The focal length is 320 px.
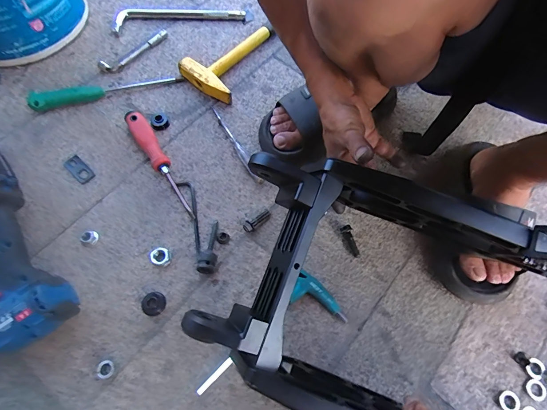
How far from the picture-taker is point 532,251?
0.337 metres

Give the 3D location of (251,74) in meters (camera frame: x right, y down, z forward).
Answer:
(-0.040, -0.240, 0.594)

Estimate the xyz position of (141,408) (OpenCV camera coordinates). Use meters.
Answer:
(-0.154, 0.239, 0.380)

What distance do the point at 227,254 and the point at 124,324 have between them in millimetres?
159

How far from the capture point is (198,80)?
0.552 metres

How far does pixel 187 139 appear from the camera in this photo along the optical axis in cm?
53.5

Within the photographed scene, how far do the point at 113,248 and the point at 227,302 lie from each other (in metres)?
0.179

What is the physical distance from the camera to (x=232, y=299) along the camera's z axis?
1.446 ft

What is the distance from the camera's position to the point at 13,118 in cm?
53.4

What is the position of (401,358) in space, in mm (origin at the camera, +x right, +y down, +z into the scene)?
(165, 198, 418)

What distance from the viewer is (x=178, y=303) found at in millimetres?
432

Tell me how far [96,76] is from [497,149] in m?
0.667

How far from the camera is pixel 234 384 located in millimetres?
398

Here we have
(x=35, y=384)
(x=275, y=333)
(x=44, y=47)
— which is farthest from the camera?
(x=44, y=47)

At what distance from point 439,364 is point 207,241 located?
34.9cm

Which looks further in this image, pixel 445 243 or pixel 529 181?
pixel 445 243

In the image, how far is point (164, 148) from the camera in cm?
52.7

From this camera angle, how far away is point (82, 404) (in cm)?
38.0

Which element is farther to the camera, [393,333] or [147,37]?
[147,37]

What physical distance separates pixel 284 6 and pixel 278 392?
0.410 meters

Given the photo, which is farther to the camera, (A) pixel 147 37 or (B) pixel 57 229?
(A) pixel 147 37

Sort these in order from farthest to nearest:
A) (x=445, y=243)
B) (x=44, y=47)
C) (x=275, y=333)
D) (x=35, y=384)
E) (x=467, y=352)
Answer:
(x=44, y=47) → (x=445, y=243) → (x=467, y=352) → (x=35, y=384) → (x=275, y=333)

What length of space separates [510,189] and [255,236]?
344mm
